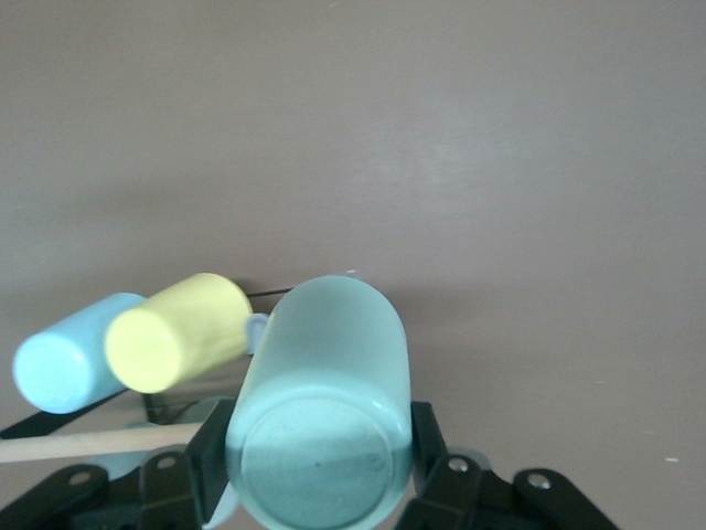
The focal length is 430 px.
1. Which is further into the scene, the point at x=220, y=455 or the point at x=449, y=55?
The point at x=449, y=55, I'd say.
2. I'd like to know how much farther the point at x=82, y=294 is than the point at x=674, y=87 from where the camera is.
The point at x=82, y=294 sits 0.08 m further back.
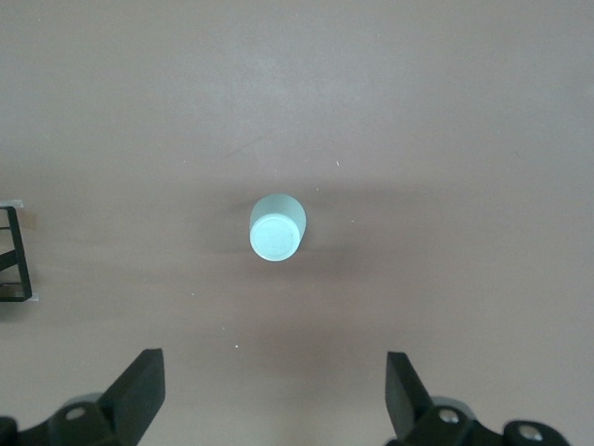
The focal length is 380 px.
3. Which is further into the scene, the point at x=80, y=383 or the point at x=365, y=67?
The point at x=80, y=383, I'd say.
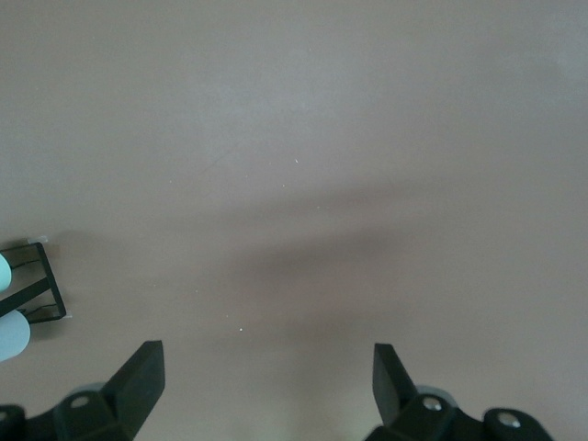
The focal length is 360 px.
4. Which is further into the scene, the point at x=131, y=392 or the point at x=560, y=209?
The point at x=560, y=209, I'd say.
